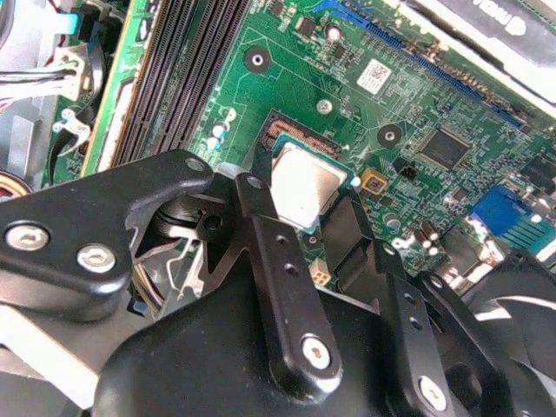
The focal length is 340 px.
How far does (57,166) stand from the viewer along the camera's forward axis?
0.190m

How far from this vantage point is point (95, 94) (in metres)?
0.135

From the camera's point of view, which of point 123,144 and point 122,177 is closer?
point 122,177

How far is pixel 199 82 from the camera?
161 mm

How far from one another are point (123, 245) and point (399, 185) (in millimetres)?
158

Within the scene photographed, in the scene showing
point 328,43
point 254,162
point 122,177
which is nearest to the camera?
point 122,177

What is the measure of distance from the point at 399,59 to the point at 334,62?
0.097 feet

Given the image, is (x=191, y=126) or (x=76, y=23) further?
(x=191, y=126)

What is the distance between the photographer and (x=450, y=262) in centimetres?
20.6

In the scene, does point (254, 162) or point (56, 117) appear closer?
point (254, 162)

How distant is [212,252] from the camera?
110 mm

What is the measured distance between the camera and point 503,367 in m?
0.094

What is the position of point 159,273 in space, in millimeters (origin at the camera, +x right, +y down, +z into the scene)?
(-80, 45, 233)

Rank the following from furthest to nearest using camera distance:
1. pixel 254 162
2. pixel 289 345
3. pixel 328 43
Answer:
pixel 328 43
pixel 254 162
pixel 289 345

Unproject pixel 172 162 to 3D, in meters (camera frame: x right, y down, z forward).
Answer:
(-0.031, -0.013, 0.101)

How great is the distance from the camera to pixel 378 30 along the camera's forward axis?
141 millimetres

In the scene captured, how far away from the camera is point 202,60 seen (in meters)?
0.156

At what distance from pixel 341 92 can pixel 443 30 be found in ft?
0.259

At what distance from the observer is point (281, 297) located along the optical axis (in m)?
0.070

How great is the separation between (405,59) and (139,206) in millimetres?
136

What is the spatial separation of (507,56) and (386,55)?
0.073m

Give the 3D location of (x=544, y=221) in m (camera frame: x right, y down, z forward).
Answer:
(0.135, 0.008, 0.172)

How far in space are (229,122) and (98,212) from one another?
11.2 cm
